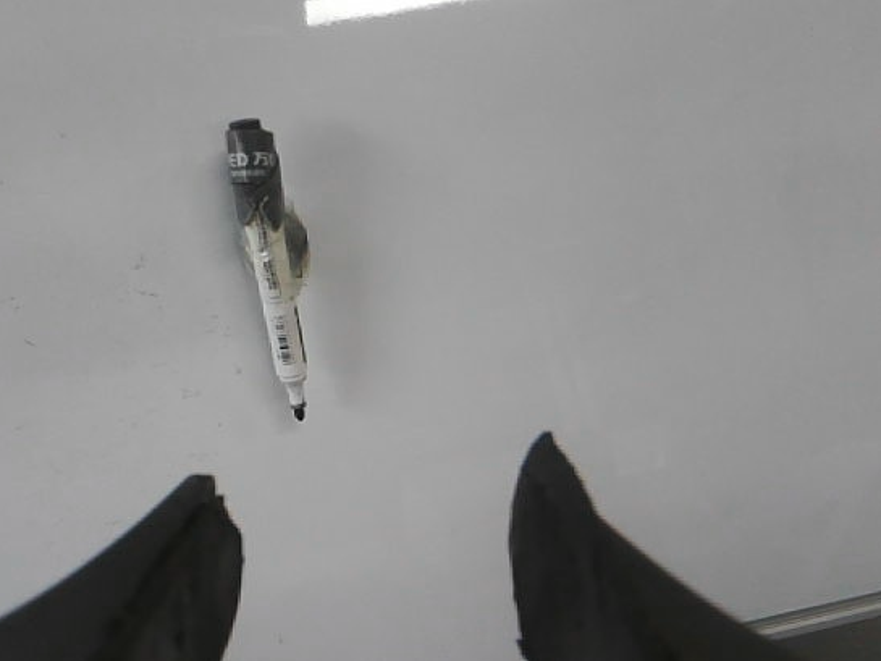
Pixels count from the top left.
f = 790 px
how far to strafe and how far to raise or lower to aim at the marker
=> Left by 3.8 cm and up by 0.3 cm
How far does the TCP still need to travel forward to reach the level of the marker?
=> 22.7 cm
